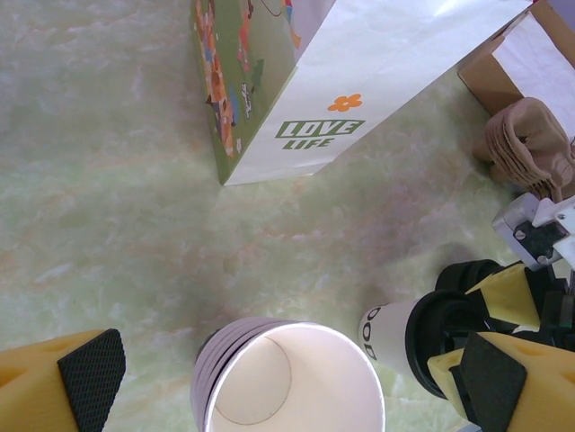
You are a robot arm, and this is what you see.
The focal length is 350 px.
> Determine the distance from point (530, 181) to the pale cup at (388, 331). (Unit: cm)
30.3 centimetres.
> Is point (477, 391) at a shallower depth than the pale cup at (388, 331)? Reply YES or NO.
YES.
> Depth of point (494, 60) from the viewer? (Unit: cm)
49.9 centimetres.
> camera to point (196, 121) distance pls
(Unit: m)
0.385 metres.
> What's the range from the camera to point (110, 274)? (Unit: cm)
32.2 centimetres.
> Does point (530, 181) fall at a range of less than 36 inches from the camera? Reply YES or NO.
YES.
